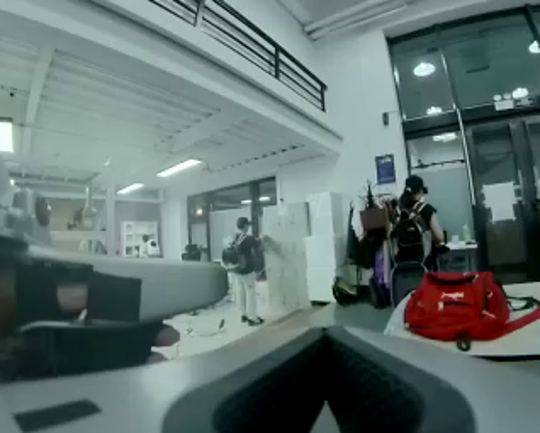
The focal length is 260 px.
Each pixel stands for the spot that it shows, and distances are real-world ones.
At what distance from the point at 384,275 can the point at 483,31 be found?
14.245 ft

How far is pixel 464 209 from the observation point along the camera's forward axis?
2.977m

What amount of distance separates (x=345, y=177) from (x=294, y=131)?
4.197ft

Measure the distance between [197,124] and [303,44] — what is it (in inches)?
94.77

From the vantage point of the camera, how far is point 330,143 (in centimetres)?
378.7

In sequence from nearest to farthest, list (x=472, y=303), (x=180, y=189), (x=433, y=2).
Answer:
(x=472, y=303) → (x=433, y=2) → (x=180, y=189)

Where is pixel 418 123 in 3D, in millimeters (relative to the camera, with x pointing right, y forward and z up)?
(2260, 3368, 1460)

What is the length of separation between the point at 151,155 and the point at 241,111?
239.8cm

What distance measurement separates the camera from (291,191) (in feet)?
15.072

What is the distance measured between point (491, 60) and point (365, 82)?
213.9cm

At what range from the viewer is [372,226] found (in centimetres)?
311.3

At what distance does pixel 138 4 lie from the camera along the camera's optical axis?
4.988 feet

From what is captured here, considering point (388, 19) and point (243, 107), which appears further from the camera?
point (388, 19)

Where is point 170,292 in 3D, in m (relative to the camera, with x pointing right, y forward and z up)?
(-0.056, 0.143, -0.043)

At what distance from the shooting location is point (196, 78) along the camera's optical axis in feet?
6.711

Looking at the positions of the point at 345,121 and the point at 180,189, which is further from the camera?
the point at 180,189

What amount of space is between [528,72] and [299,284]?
4.947 metres

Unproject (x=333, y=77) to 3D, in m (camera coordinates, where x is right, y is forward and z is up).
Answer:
(1.062, 4.096, 2.498)

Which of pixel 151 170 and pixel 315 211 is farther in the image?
pixel 151 170

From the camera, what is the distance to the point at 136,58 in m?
1.666

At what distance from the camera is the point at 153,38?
1.736m

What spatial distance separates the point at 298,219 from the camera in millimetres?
3995

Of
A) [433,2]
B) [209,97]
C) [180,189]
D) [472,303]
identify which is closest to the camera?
[472,303]
